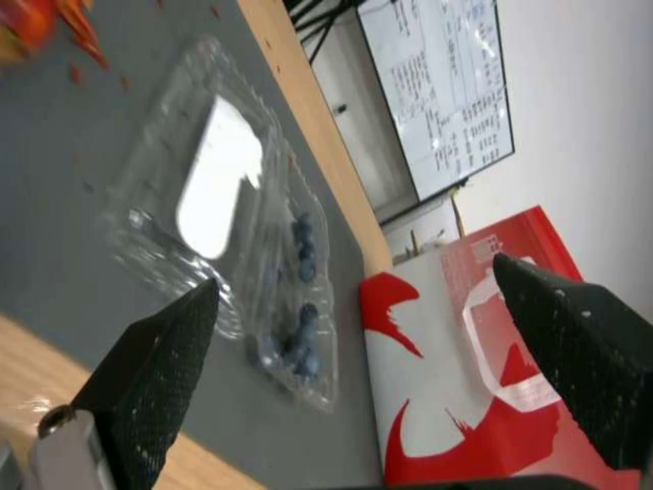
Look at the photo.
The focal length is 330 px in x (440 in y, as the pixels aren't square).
**What's the z-distance of the spot at pixel 543,166 from the camera? In m, please.**
2.98

**Is the camera more than 0.2 m away from the spot at pixel 59,362?**
no

**How far is the spot at pixel 342,156 beyond the spot at pixel 31,354 as seen from the camera? In m, please.**
0.64

